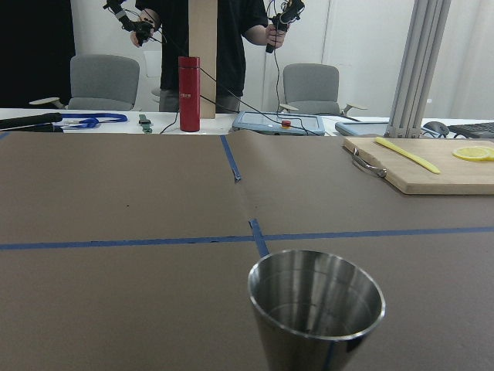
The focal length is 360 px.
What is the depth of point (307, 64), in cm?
241.8
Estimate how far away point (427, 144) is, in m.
0.704
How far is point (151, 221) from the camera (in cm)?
40.2
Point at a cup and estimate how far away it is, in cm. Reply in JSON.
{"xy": [318, 304], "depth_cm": 15.1}
